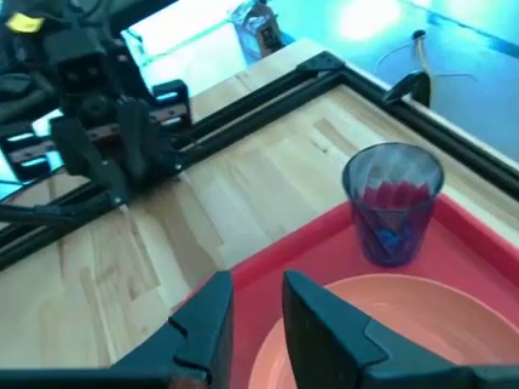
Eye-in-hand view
**Question:** What does the cup measure across?
A) 1.9 inches B) 3.2 inches
**Answer:** B

**Question:** how long the cup is?
A) 4.9 inches B) 2.4 inches C) 1.2 inches
**Answer:** A

**Question:** What's the depth of the tray in this frame?
A) 48.1 inches B) 16.3 inches C) 28.0 inches D) 82.4 inches
**Answer:** B

